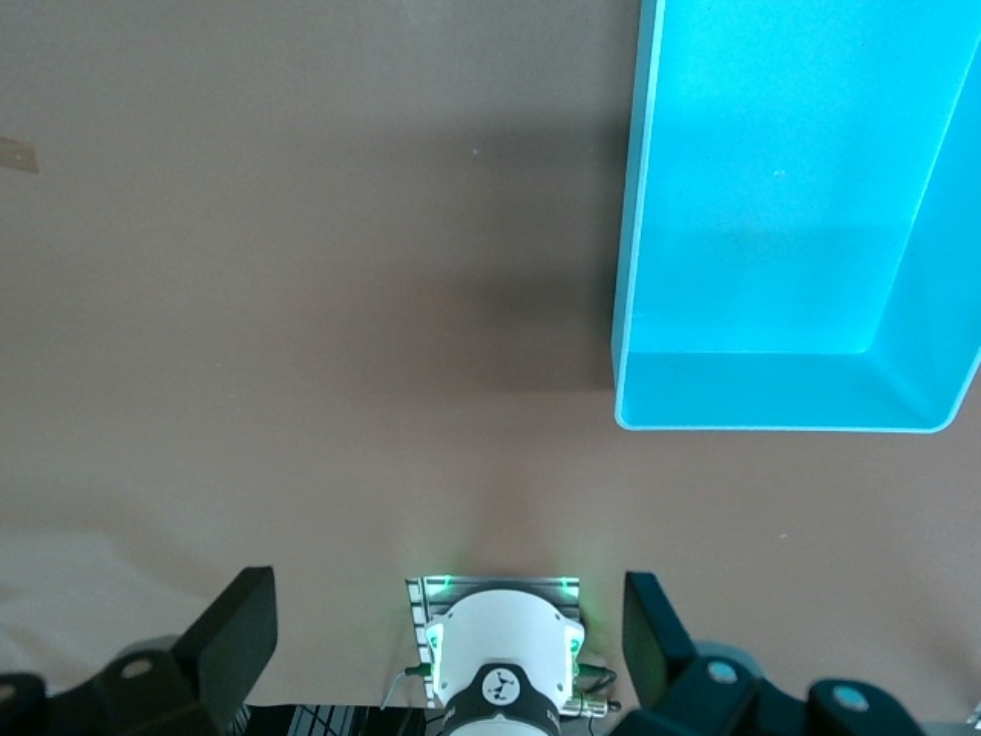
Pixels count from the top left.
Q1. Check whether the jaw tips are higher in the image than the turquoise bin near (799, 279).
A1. No

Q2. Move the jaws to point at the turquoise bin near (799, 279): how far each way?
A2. 25.9 centimeters to the right; 9.6 centimeters up

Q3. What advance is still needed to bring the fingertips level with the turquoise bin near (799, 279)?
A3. Approx. 32.1 centimeters

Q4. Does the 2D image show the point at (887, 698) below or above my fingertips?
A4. Below

